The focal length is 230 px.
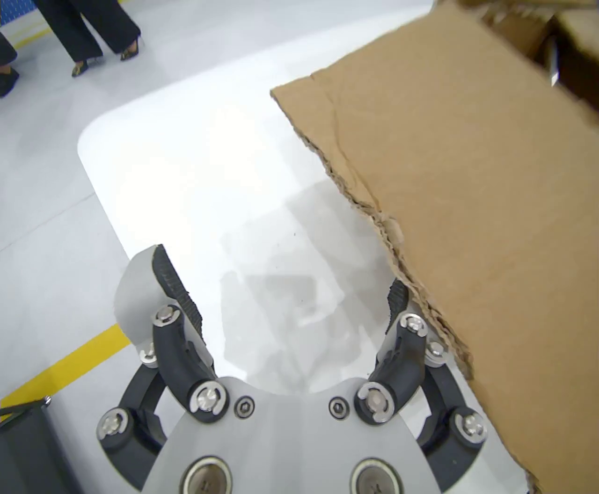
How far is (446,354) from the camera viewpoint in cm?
8.1

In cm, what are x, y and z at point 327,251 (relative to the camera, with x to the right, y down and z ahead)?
(3.7, 0.0, 22.6)

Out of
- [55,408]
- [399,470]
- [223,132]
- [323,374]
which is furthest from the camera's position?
[55,408]

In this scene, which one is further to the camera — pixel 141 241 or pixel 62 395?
pixel 62 395

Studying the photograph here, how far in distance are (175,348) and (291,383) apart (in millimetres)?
141

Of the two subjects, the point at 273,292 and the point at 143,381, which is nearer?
the point at 143,381

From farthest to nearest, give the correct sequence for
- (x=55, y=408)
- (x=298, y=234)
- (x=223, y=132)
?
(x=55, y=408) > (x=223, y=132) > (x=298, y=234)

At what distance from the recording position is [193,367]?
6.7 centimetres

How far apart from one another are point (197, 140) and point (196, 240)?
13.1 cm

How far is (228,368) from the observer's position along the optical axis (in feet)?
0.599

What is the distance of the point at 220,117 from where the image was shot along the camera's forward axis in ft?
0.911

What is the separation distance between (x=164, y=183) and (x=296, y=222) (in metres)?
0.151

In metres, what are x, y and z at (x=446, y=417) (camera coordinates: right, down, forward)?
(0.050, 0.054, 0.068)

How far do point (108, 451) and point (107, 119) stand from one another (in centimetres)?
35.4

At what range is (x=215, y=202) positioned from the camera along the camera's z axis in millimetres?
236

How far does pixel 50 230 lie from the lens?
0.667 m

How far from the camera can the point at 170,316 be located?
0.078 metres

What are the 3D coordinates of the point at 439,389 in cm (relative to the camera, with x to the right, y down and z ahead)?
(5.2, 4.9, 7.5)

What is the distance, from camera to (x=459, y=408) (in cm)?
6.8

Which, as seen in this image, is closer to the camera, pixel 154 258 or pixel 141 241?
pixel 154 258

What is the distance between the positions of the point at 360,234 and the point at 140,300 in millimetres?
204

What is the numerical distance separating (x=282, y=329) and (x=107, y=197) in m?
0.227

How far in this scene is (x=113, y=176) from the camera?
0.238 metres
